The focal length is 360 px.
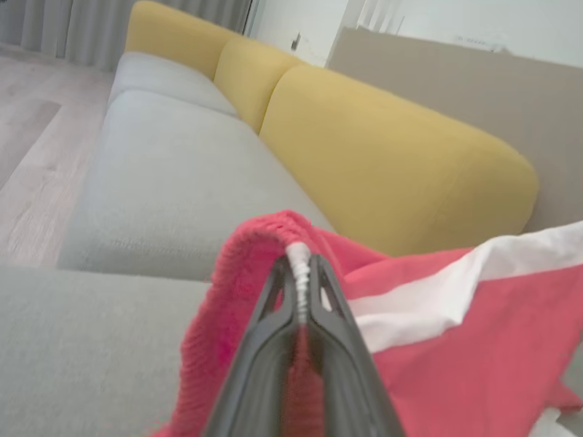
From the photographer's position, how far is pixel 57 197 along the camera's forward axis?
1191mm

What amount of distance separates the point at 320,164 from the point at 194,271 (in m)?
0.612

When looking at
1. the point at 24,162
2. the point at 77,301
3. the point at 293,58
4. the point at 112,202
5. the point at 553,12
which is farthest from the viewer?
the point at 293,58

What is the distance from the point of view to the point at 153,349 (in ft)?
1.125

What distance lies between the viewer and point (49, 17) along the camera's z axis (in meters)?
2.906

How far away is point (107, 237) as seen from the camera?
567 millimetres

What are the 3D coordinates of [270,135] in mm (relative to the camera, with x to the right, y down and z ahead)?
(-86, -349, 1516)

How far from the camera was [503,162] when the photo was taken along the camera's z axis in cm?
70.6

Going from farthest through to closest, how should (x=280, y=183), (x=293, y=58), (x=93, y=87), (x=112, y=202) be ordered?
(x=93, y=87)
(x=293, y=58)
(x=280, y=183)
(x=112, y=202)

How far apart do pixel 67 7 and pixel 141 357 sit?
3588 mm

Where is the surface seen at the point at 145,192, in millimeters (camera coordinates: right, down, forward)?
(-275, -48, 680)

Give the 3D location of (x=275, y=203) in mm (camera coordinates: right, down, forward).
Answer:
(-35, -34, 824)

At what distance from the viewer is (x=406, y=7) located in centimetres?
176.8

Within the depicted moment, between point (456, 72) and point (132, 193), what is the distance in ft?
3.286

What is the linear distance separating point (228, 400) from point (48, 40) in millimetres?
3840

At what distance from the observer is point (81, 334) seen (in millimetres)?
335

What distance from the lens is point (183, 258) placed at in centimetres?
60.0

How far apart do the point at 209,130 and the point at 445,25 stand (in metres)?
1.127

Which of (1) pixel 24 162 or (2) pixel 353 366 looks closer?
(2) pixel 353 366

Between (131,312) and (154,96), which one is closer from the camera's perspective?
(131,312)

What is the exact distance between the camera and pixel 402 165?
789 mm

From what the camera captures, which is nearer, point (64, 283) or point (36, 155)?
point (64, 283)

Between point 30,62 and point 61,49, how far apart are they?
0.496 meters
